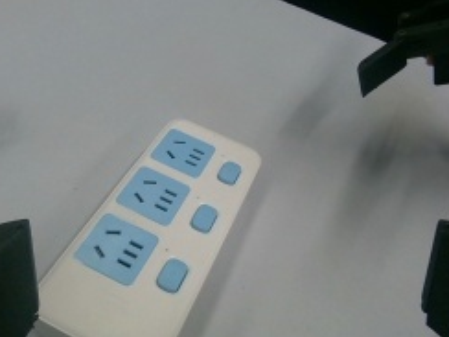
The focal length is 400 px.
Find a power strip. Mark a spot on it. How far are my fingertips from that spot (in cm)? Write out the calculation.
Where the fingertips would meet: pixel (227, 233), depth ≈ 11.4 cm
Power strip: pixel (120, 284), depth ≈ 19.9 cm
Ahead = object depth - fingertip depth = 19.9 - 11.4 = 8.5 cm
Right of the fingertips ≈ -4.6 cm
Down from the fingertips ≈ 3.1 cm
Total distance = √(ahead² + right² + down²) = √(8.5² + (-4.6)² + 3.1²) = 10.1 cm
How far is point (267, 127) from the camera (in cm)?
33.7
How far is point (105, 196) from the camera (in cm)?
26.7
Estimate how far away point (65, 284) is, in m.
0.194
